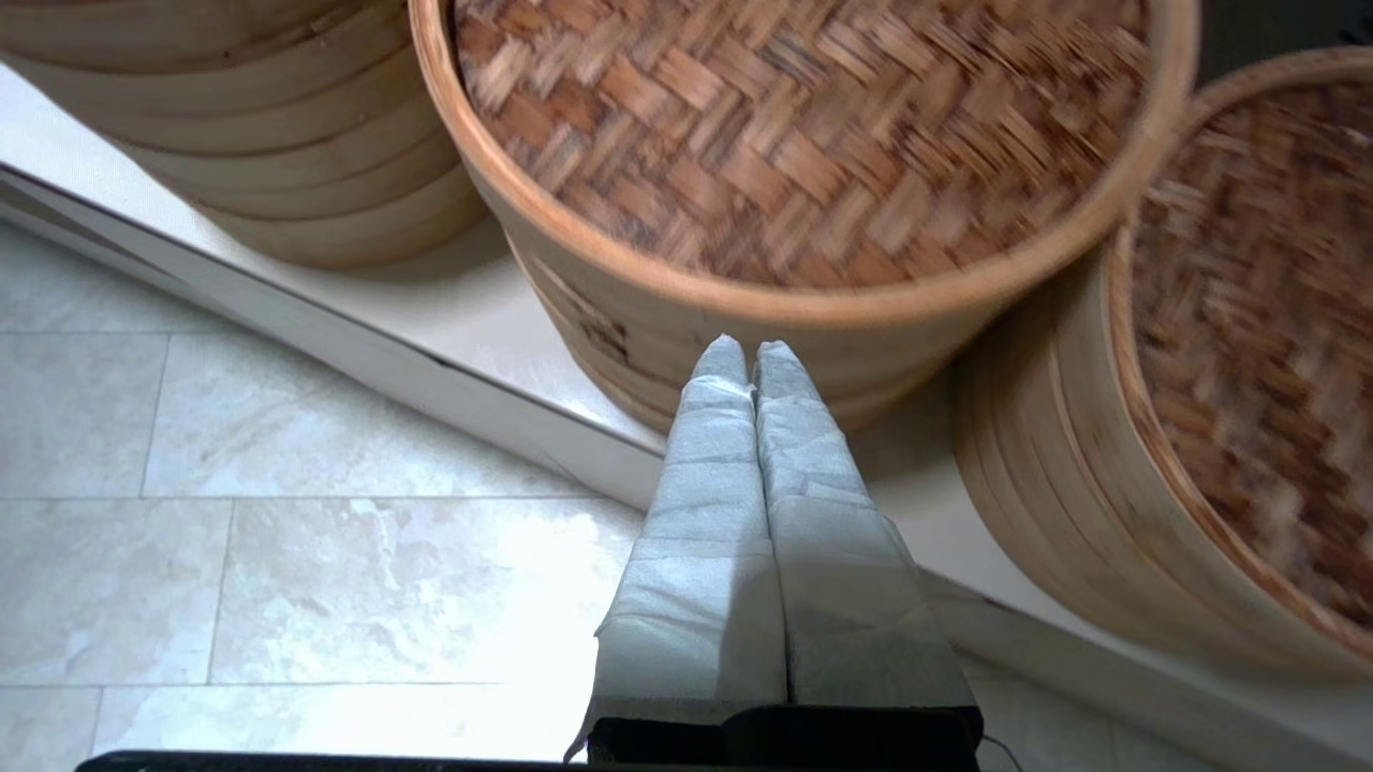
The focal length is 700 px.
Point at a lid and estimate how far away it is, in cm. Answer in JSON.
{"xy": [812, 143], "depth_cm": 22.7}
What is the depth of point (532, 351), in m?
0.449
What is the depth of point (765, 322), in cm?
20.9
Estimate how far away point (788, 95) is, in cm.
23.1
